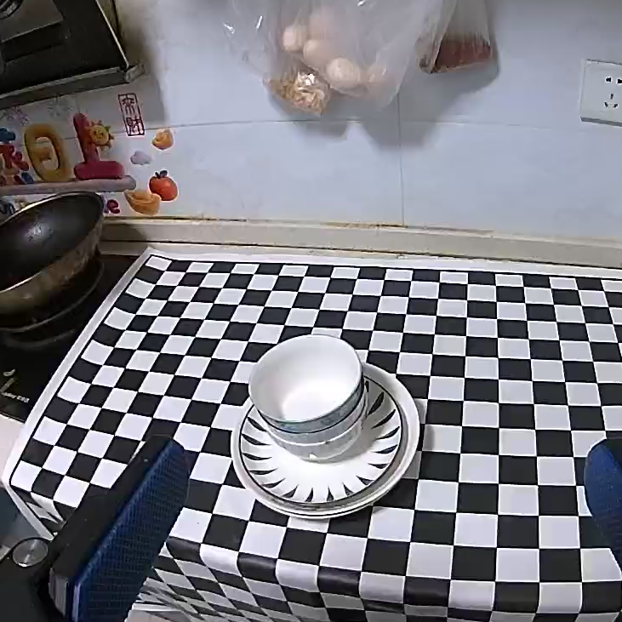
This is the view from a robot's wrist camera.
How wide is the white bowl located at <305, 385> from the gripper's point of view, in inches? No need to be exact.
4 in
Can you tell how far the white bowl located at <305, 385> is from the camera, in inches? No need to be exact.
22 in
